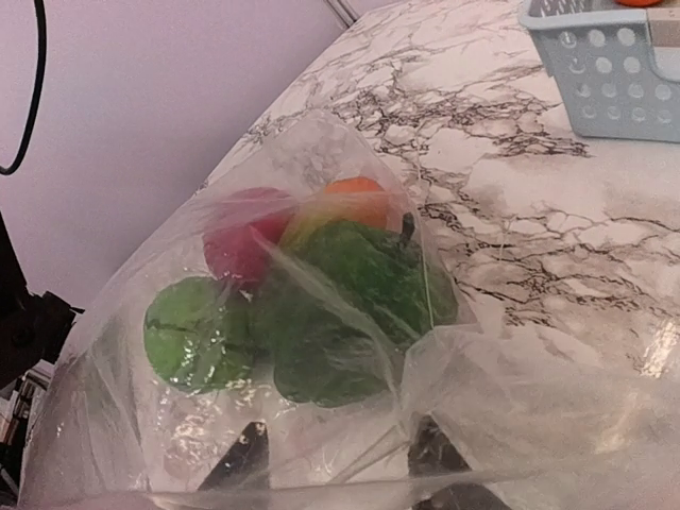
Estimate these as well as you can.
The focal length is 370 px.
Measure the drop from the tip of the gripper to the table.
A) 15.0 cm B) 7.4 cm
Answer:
B
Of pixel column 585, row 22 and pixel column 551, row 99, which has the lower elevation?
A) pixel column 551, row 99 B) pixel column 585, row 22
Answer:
A
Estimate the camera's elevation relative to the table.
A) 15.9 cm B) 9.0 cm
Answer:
A
